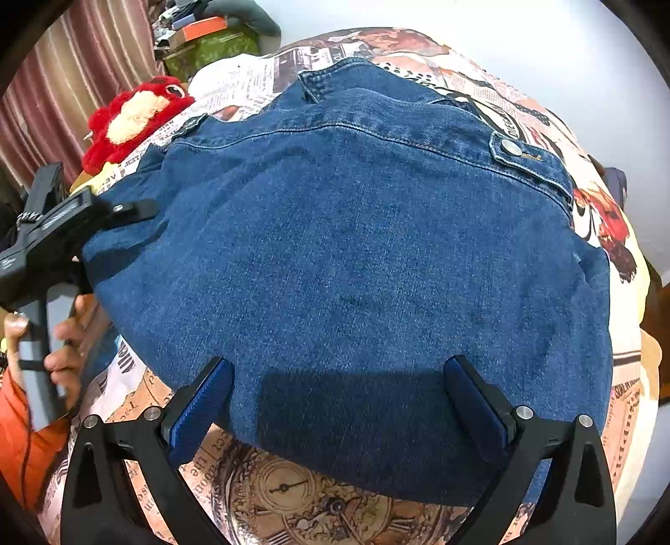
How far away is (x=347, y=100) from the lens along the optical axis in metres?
0.158

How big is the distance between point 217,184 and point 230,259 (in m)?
0.076

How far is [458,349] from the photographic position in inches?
4.11

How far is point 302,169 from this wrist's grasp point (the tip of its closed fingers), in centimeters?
11.4

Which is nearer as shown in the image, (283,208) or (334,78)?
(283,208)

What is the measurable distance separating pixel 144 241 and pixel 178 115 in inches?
13.87

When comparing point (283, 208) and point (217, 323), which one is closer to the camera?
point (217, 323)

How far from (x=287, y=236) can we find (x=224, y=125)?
0.178 metres

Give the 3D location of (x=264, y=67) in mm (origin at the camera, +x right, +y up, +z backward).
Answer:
(-143, 421, -356)

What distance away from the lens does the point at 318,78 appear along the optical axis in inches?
7.02

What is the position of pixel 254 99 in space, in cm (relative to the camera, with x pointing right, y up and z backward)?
(-11.8, 25.9, -28.4)

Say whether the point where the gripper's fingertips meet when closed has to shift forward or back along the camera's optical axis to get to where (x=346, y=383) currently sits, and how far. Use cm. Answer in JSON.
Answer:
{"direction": "back", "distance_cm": 2.5}

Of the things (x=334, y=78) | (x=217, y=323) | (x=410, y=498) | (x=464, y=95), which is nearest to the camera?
(x=410, y=498)

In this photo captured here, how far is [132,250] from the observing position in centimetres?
15.7

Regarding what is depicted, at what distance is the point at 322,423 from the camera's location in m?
0.098

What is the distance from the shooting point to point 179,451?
0.055 m

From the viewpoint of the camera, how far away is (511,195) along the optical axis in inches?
4.96

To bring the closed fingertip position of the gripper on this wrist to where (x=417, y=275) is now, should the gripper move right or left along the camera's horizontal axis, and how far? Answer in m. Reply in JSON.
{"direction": "right", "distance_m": 0.038}

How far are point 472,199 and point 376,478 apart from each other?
15.2 cm

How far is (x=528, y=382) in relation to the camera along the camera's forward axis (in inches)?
3.59

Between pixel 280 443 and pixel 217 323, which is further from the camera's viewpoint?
pixel 217 323

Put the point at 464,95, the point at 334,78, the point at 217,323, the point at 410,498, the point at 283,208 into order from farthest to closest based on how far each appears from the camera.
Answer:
the point at 464,95, the point at 334,78, the point at 283,208, the point at 217,323, the point at 410,498

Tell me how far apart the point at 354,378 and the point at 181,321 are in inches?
3.90

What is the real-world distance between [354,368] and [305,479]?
68 millimetres

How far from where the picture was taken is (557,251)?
11.3 cm

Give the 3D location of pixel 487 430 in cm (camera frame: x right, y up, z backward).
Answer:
(5.0, -4.9, -6.4)

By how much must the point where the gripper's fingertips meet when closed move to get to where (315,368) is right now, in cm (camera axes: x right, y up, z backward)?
(-1.1, -0.1, 2.1)
